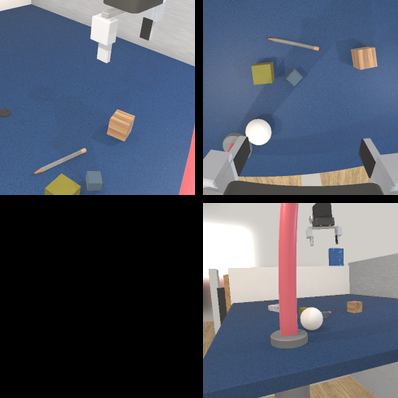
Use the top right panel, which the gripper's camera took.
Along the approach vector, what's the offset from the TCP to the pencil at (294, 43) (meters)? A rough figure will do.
About 0.26 m.

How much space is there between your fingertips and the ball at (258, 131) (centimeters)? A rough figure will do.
Looks like 26 cm.

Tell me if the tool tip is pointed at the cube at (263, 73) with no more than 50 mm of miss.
no

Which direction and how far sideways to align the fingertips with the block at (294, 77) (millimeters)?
About 25 mm left.

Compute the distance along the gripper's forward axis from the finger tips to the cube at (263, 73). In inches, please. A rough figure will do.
The cube at (263, 73) is 9 in ahead.

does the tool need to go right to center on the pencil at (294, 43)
no

